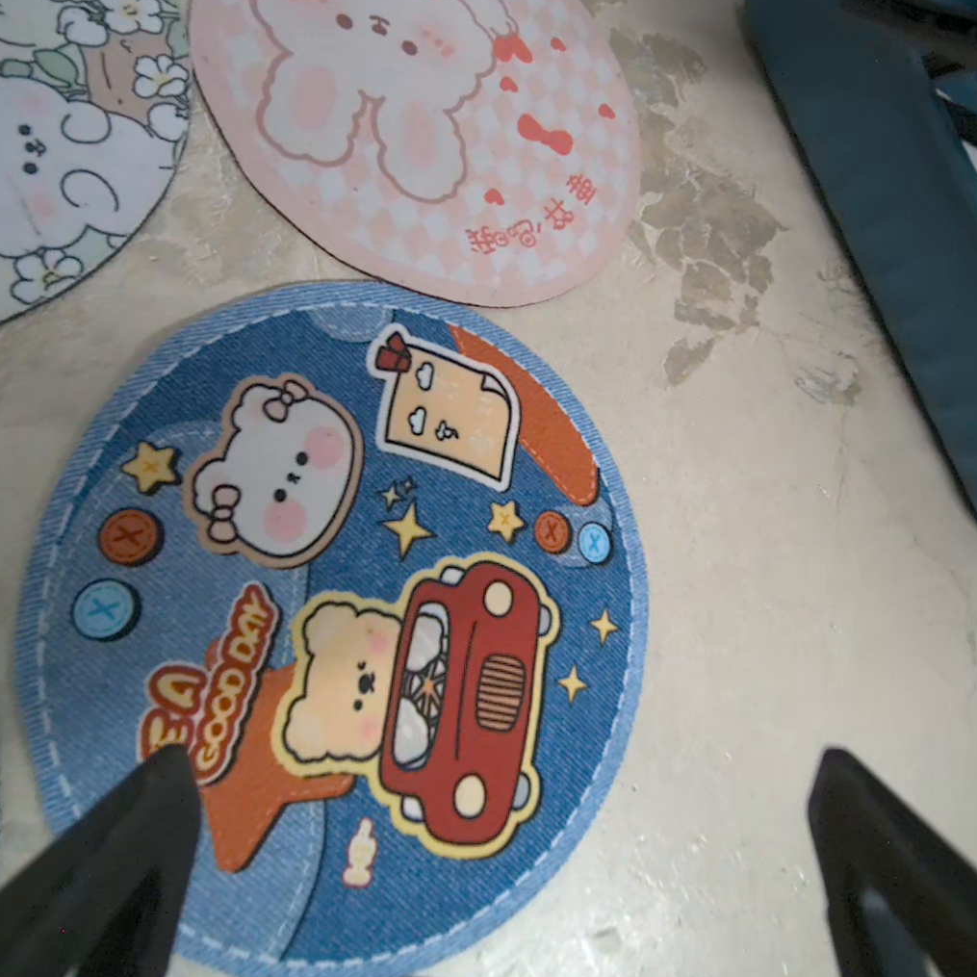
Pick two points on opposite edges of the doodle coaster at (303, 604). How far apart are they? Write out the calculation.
True span ≈ 17.4 cm
Edges: (102, 410), (568, 853)
Apparent span = √((568 - 102)² + (853 - 410)²) = 643 px
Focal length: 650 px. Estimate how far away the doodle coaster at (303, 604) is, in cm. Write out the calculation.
Distance = focal length × true span / apparent span = 650 × 17.4 / 643 = 17.6 cm
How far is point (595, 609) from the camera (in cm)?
21.4
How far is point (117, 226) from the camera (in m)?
0.180
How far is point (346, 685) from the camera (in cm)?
17.7
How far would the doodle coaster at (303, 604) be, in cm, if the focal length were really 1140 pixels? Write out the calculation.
Distance = focal length × true span / apparent span = 1140 × 17.4 / 643 = 30.8 cm
